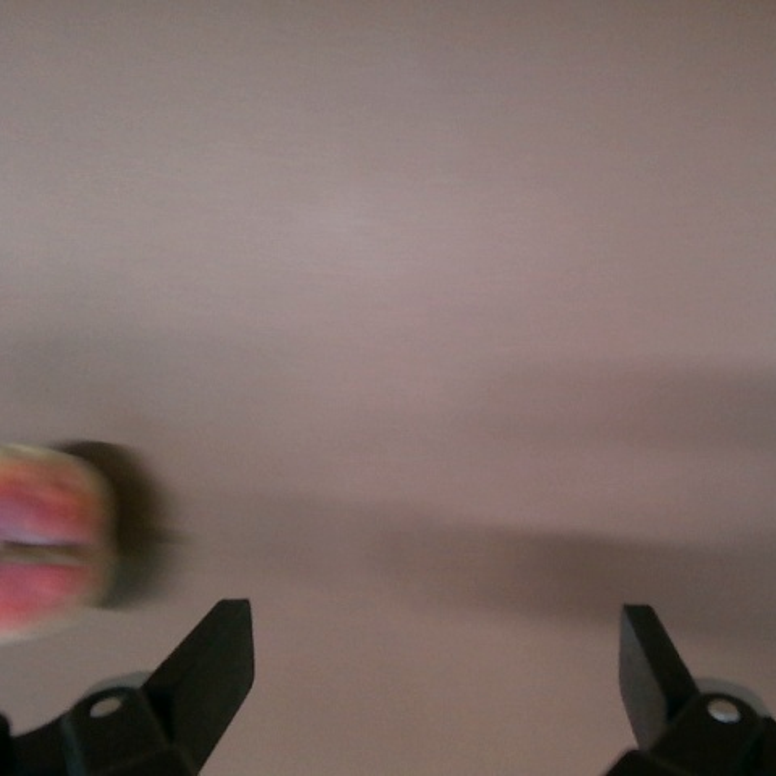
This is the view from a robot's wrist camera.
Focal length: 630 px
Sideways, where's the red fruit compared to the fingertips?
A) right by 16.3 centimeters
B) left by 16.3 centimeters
B) left by 16.3 centimeters
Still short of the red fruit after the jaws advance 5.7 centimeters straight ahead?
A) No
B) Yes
B) Yes
